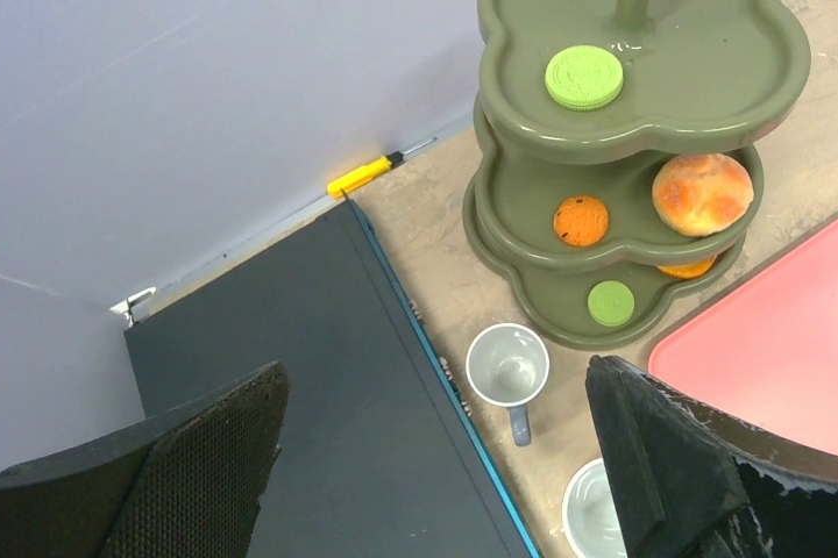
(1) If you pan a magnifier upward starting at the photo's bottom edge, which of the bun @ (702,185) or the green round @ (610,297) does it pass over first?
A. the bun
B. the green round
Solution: B. the green round
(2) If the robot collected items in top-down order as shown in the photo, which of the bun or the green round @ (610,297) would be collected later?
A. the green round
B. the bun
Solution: A. the green round
